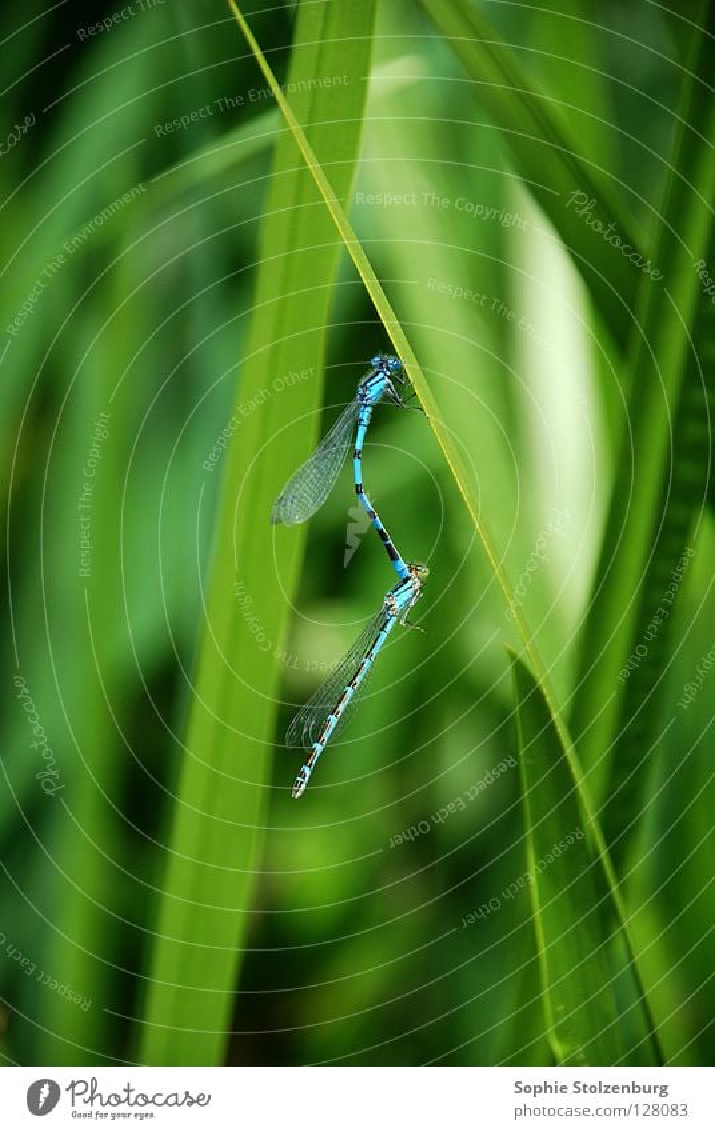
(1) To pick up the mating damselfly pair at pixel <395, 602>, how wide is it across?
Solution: Best guess: 2.3 centimeters.
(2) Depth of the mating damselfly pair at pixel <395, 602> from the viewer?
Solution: Close to 16.0 centimeters.
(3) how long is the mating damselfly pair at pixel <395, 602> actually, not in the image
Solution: About 6.1 centimeters, I think.
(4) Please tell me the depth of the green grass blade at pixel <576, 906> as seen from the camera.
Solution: Estimated at 13.9 centimeters.
